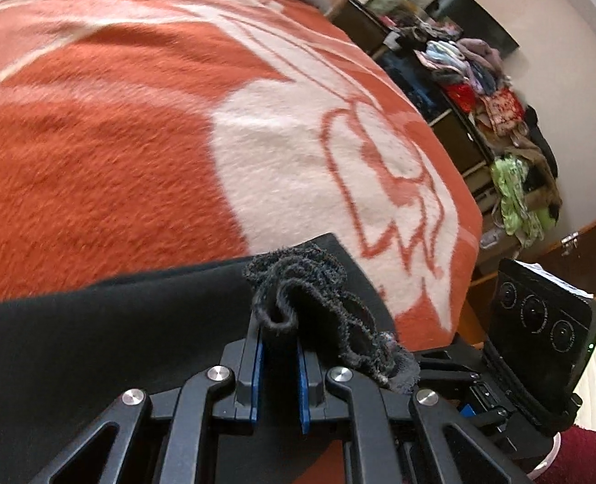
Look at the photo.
[request] What depth would a depth sensor at the camera report for pixel (141,147) (inches)? Number only.
[reply] 7.4
[request] Between pixel (309,90) and the orange blanket near (80,146), what's closest to the camera?
[reply] orange blanket near (80,146)
[request] How far does the orange blanket near (80,146) sit from pixel (141,147) (inches)? Number only.
[reply] 2.0
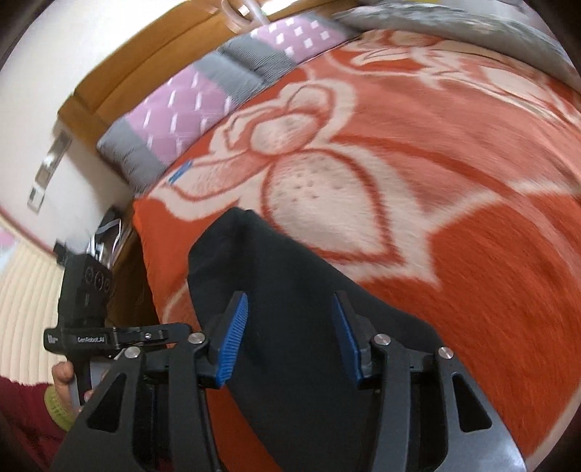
[request] What depth would a depth sensor at the camera report for the pants near (291,276) (inches)? Number only.
[reply] 8.0
[request] Between pixel (245,420) and pixel (134,133), what's closest to the camera?
[reply] pixel (245,420)
[request] How far does pixel (134,133) sit from the pants near (291,276) (inches)? Number only.
[reply] 30.1
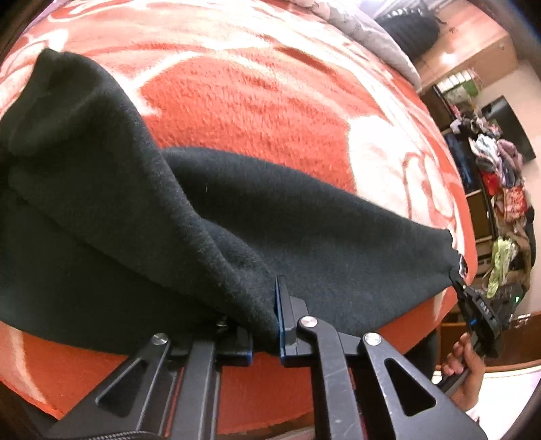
[request] What depth would a depth sensor at the camera report for pixel (426,171) (inches)? Number only.
[reply] 17.4
[request] Between the black pants near (237,217) and pixel (125,256), what's closest to the camera?
[reply] pixel (125,256)
[request] How far does pixel (125,256) sit from the black pants near (237,217) (inches)? Number only.
[reply] 3.5
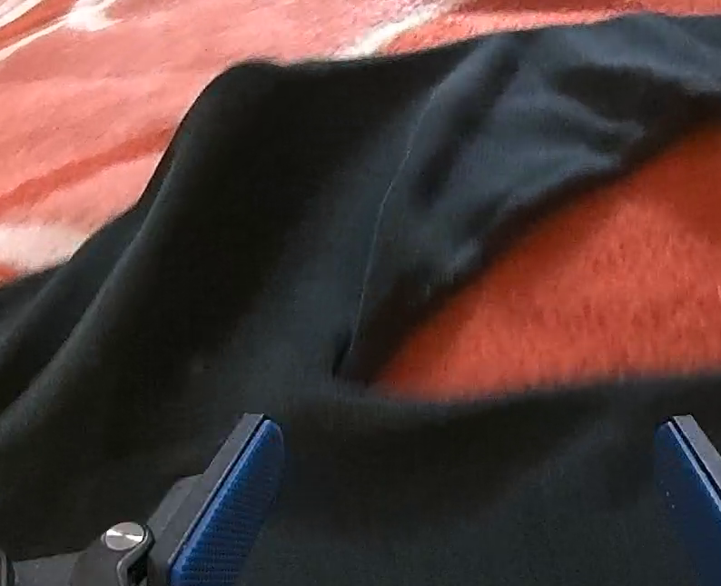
[request] What depth would a depth sensor at the camera report for pixel (168,217) (inches)? Number only.
[reply] 10.0
[request] Between pixel (683,88) and pixel (79,395), what's closest to the camera?
[reply] pixel (79,395)
[request] How far does pixel (372,8) sit from pixel (108,432) (inches)? Number only.
[reply] 14.2
